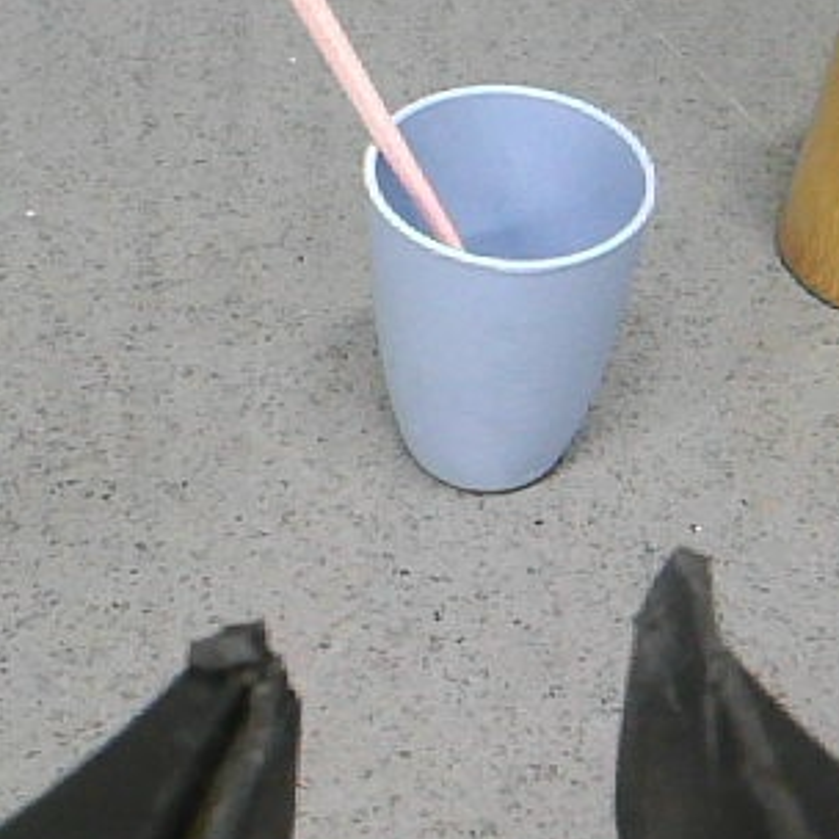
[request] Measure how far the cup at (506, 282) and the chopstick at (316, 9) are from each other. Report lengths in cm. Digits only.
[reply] 8.2
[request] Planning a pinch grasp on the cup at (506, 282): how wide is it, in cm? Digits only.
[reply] 7.1
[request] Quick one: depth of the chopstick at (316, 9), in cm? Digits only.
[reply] 33.4
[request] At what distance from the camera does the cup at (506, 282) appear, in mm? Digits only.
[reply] 339
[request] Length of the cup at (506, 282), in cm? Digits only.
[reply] 11.7
